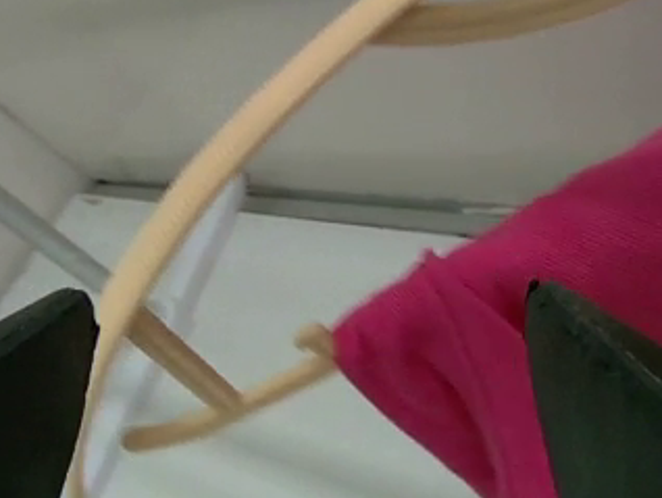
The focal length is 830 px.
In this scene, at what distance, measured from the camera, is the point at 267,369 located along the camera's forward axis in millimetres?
732

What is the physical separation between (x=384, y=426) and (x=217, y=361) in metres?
0.20

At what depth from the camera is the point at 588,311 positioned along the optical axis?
12.5cm

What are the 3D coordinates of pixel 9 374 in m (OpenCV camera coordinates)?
(-0.043, 0.017, 0.112)

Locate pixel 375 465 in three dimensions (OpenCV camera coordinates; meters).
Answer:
(0.033, 0.157, 0.612)

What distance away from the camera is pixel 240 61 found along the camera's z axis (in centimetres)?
66.6

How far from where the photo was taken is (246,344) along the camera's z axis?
0.76 m

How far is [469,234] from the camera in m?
0.69

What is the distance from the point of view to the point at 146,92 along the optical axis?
0.80m

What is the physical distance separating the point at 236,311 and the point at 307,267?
82mm

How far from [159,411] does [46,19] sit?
1.243 ft

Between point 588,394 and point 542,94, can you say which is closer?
point 588,394

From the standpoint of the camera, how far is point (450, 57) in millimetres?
540

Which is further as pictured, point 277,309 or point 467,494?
point 277,309

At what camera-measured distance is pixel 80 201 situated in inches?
42.87

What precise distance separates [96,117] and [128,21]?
0.24 metres

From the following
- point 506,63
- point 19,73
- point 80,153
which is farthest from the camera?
point 80,153
